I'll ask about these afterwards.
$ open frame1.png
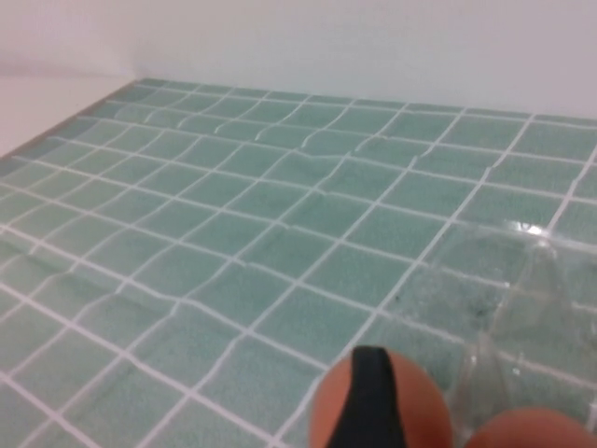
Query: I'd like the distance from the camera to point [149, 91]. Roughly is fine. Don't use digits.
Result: Sixty centimetres.
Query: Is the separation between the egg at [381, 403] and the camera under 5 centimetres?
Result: Nope.
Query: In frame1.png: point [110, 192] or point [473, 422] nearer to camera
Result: Point [473, 422].
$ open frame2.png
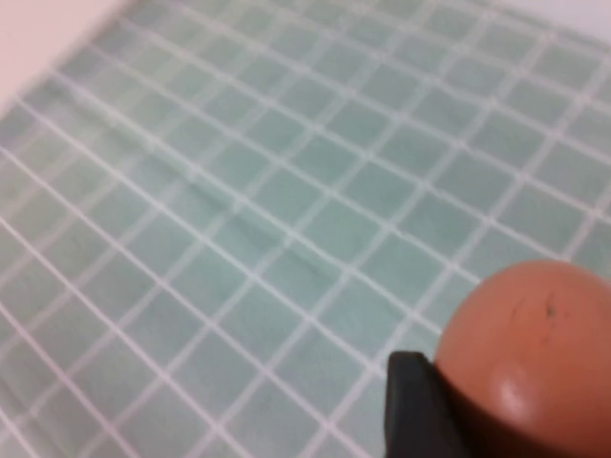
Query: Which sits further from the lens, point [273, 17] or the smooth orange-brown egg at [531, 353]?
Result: Point [273, 17].
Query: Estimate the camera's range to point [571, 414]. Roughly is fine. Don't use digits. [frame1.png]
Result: Twenty-one centimetres.
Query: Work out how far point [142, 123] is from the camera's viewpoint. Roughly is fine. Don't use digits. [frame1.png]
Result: Fifty-three centimetres.
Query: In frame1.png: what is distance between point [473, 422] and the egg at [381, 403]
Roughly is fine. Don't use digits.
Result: Fourteen centimetres.
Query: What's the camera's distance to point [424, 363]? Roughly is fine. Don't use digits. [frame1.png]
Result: Twenty-five centimetres.
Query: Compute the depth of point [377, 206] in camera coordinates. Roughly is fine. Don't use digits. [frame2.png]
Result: Thirty-eight centimetres.
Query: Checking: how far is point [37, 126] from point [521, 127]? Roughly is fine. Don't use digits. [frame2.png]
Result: Thirty-seven centimetres.
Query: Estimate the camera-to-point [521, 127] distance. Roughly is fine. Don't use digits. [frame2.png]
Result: Thirty-nine centimetres.
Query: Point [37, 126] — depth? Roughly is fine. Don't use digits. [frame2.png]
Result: Forty-seven centimetres.
